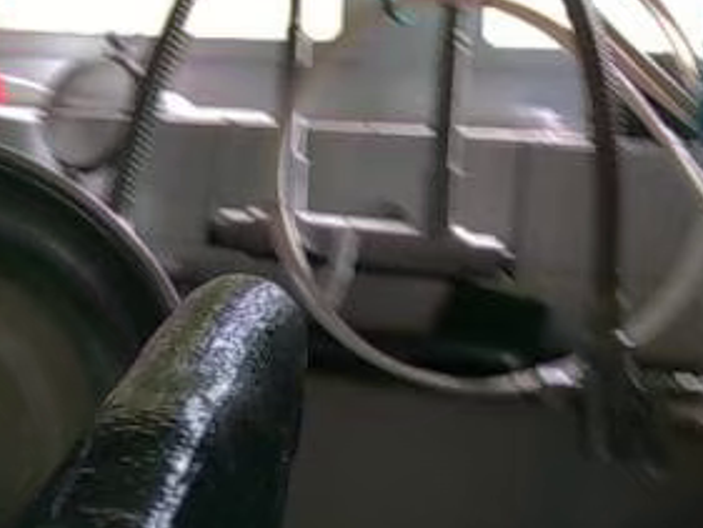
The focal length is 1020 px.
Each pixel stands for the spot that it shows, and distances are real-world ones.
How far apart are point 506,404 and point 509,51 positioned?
0.694ft

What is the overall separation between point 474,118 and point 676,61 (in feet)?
0.406

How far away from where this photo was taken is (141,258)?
35.1 centimetres

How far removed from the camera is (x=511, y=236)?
1.863 ft

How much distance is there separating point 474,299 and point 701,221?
0.452 ft

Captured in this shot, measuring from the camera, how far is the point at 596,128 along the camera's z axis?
16.68 inches

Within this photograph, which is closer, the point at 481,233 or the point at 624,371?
the point at 624,371

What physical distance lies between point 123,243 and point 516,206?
280 millimetres

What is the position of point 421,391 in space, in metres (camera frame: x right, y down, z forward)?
(0.041, 0.073, 0.574)

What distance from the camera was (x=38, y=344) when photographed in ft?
1.182

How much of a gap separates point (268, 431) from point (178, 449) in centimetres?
1.7

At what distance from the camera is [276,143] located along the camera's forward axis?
0.583m

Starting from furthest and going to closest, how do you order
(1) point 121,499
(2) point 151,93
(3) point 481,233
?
(3) point 481,233
(2) point 151,93
(1) point 121,499

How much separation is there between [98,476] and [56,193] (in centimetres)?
30.1

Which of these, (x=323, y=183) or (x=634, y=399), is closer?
(x=634, y=399)

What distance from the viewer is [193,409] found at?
0.233ft

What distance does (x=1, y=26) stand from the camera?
2.359 ft

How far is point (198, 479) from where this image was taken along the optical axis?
0.215ft

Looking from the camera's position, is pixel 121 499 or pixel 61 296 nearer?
pixel 121 499

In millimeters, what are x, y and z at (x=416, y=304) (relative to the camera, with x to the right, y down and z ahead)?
(40, 24, 604)

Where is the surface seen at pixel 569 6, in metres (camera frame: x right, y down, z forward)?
(0.099, -0.117, 0.450)

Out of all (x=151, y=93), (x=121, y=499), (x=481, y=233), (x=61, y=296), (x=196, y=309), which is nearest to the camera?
(x=121, y=499)

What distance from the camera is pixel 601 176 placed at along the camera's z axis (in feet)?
1.387
